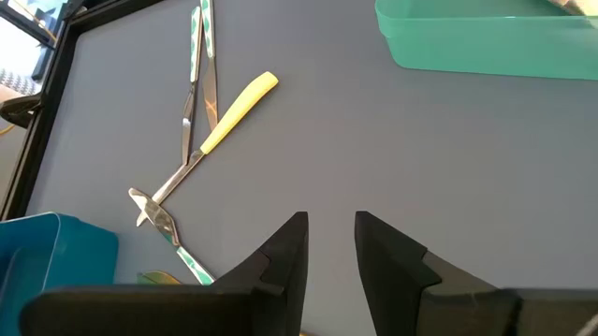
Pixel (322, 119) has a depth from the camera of 11.5 inches.
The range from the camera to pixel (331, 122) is 11.3 inches.
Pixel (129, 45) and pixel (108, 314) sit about 20.4 inches from each other.
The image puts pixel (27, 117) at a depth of 18.0 inches.
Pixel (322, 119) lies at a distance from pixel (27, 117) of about 18.2 inches.
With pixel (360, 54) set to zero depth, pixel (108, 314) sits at -10.5 inches.
